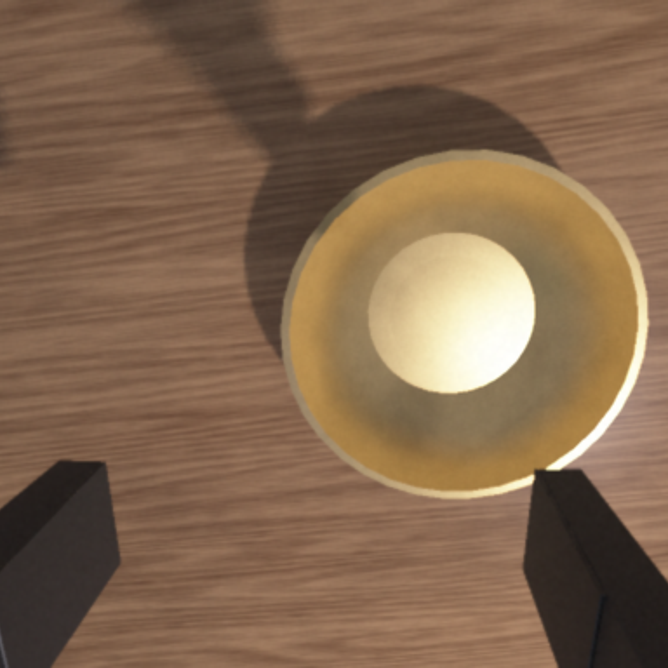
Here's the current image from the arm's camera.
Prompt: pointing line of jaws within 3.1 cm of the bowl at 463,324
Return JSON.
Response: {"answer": false}

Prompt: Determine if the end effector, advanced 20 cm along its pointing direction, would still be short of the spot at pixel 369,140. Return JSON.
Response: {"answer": false}

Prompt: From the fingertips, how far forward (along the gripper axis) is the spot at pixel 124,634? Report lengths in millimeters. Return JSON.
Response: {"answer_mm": 130}

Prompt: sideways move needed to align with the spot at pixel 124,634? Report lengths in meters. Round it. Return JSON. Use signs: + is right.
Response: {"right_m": -0.12}

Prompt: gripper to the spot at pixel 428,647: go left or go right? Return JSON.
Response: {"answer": "right"}

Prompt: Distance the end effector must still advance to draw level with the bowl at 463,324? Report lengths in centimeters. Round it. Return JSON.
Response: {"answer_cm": 12}

